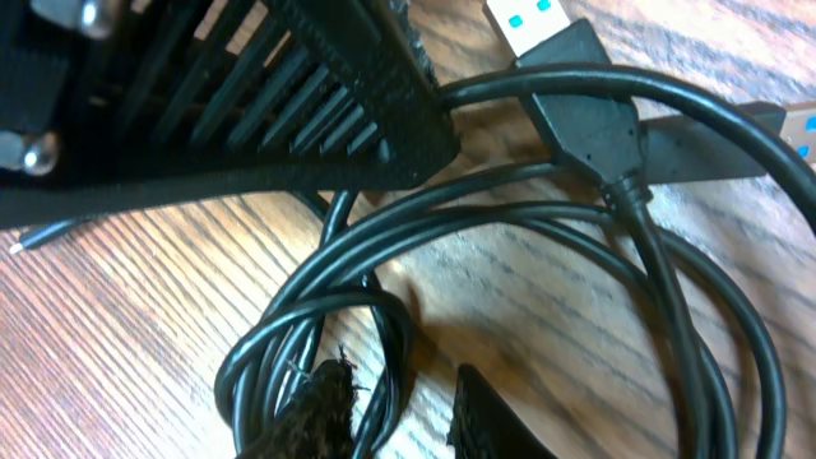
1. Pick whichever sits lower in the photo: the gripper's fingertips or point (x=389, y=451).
Point (x=389, y=451) is lower in the photo.
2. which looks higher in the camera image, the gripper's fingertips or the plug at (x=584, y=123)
The plug at (x=584, y=123) is higher in the camera image.
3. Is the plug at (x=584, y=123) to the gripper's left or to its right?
Easy: right.
